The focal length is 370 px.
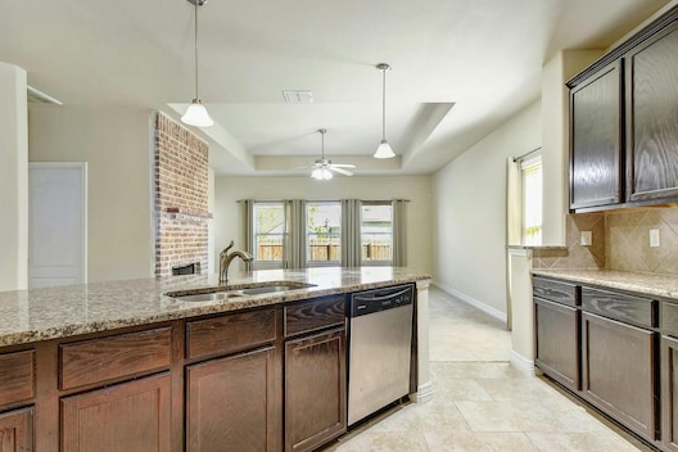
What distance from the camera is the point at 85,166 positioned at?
4288 mm

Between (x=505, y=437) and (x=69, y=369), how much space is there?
2.15 m

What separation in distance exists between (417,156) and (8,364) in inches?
240

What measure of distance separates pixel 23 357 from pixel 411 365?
2.07 meters

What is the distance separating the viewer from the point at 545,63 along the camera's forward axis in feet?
10.1

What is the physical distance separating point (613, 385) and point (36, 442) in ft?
8.96

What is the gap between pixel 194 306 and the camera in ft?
4.75

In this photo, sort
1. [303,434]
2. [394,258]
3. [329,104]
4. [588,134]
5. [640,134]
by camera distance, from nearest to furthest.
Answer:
[303,434] < [640,134] < [588,134] < [329,104] < [394,258]

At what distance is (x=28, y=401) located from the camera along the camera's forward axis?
1.13 m

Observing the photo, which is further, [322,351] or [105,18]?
[105,18]

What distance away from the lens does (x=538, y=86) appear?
3.54 meters

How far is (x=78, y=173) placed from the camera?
429cm

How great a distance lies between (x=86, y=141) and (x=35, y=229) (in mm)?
1112

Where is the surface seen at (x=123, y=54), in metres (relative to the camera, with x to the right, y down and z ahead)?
(-1.72, -1.38, 3.06)

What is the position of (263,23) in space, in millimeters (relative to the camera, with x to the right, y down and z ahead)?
(-513, -1395, 2589)

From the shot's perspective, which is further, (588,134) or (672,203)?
(588,134)

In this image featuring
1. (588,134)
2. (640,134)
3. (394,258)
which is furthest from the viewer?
(394,258)

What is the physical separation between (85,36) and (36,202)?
94.1 inches

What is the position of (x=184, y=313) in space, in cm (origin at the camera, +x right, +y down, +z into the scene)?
(-58, 33, 140)

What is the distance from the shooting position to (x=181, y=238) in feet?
16.0

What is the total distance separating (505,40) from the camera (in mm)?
2710

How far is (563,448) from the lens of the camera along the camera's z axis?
6.30 feet
